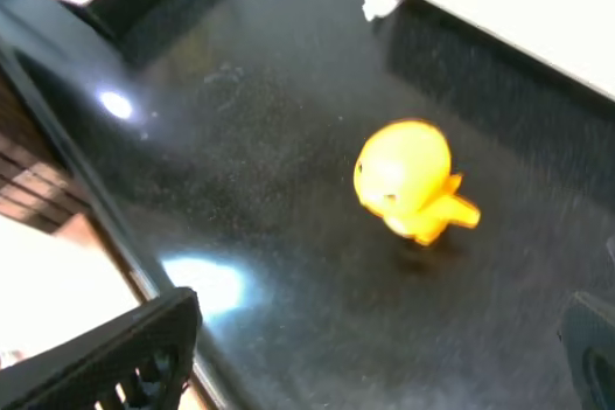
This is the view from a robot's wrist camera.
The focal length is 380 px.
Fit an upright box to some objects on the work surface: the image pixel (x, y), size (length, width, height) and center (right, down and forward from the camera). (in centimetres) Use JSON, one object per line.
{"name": "yellow rubber duck", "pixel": [403, 175], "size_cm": [8.5, 5.8, 13.2], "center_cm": [8.7, -0.5, 29.6]}

